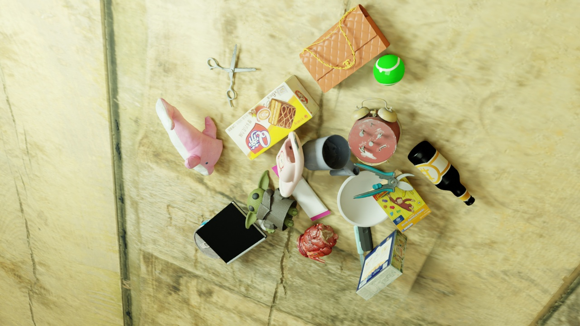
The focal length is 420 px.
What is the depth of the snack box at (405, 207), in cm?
101.6
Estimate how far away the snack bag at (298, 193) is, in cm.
115.4
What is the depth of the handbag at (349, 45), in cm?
90.8
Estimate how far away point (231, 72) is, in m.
1.06
